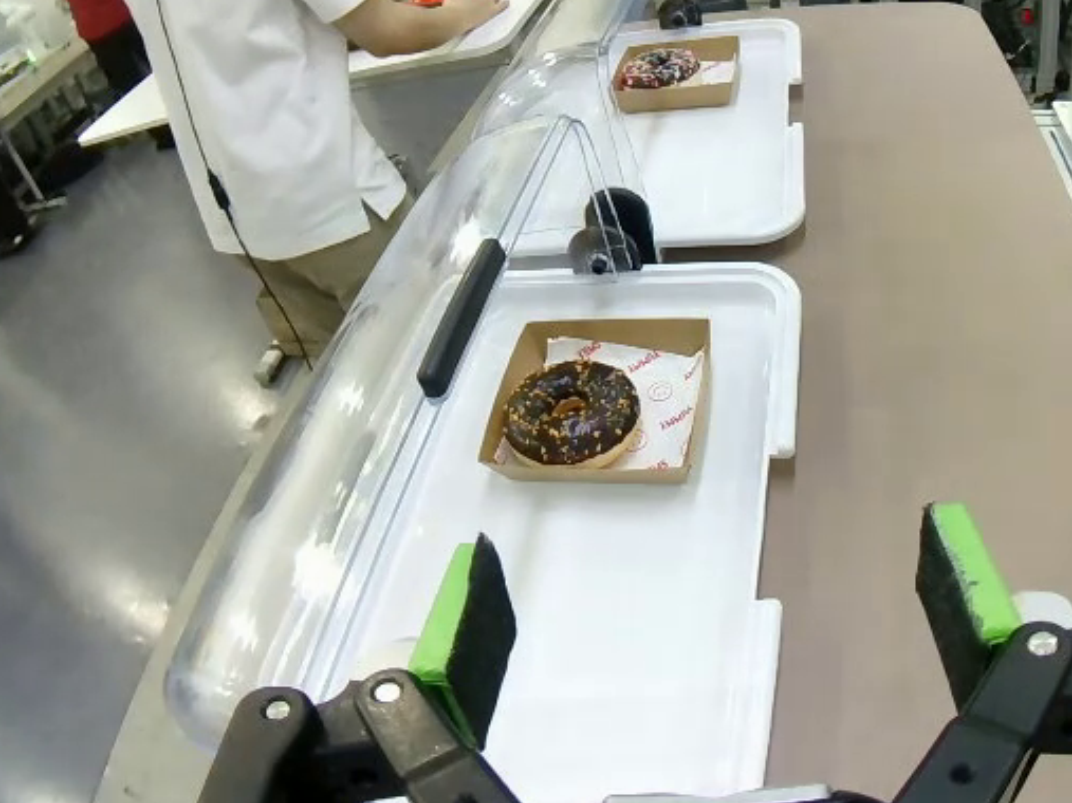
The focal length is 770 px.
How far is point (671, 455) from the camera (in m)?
0.498
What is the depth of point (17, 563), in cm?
165.3
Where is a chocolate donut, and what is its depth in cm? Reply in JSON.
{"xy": [571, 413], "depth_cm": 50.9}
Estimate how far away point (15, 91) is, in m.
2.904
